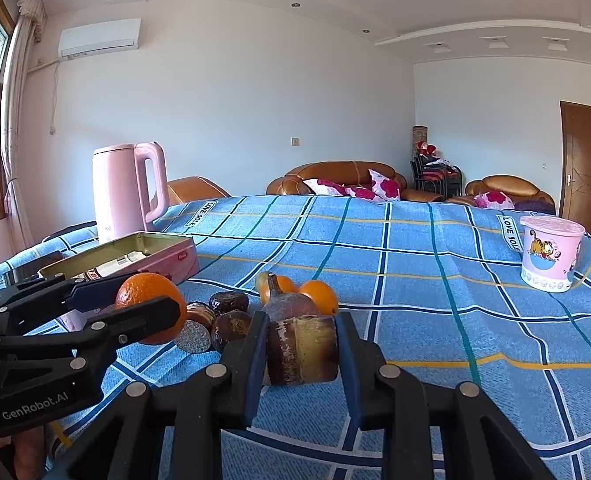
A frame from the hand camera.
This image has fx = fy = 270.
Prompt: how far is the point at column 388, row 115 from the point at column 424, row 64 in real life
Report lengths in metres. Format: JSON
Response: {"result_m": 1.44}

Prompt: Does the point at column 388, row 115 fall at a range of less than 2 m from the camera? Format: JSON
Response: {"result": false}

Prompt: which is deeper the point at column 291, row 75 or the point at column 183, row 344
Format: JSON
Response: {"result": "point at column 291, row 75"}

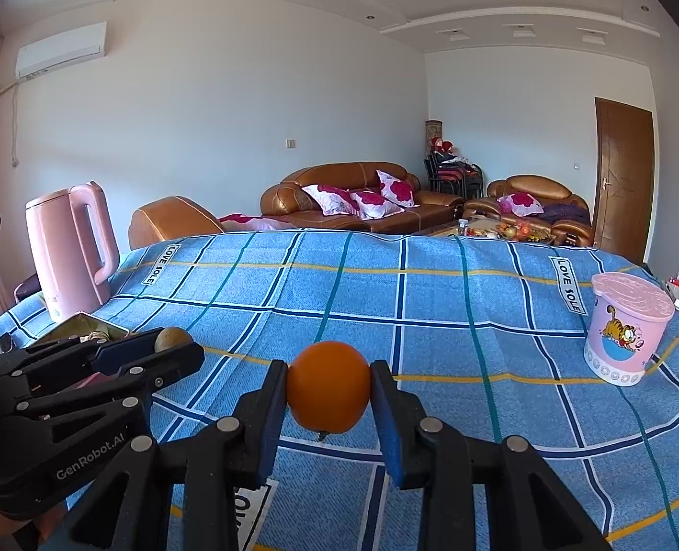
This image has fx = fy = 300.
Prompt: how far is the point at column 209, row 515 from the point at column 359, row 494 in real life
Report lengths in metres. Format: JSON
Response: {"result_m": 0.13}

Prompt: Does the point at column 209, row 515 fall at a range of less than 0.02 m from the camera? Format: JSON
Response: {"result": false}

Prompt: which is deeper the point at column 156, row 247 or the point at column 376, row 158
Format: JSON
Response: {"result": "point at column 376, row 158"}

